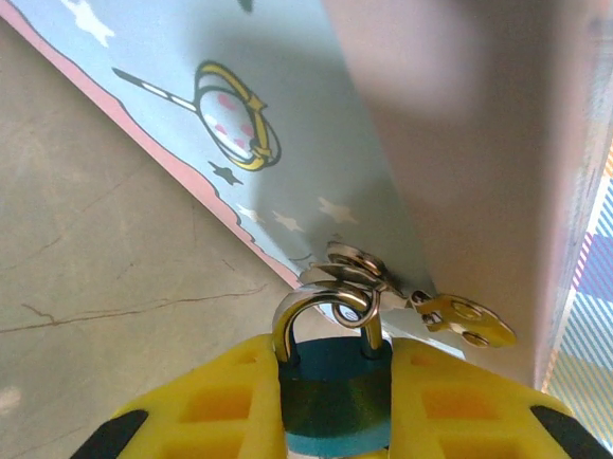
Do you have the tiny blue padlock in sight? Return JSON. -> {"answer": true}
